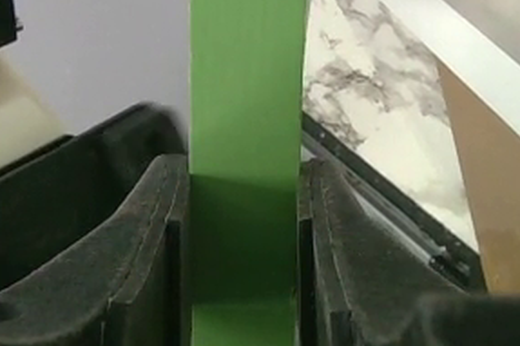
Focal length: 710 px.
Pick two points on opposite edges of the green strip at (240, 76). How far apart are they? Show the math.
Real size ≈ 1.9 cm
Edges: (191, 76), (299, 76)
Apparent size = 299 − 191 = 108 px
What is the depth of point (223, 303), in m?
0.132
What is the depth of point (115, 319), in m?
0.072
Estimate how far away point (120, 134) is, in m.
0.205
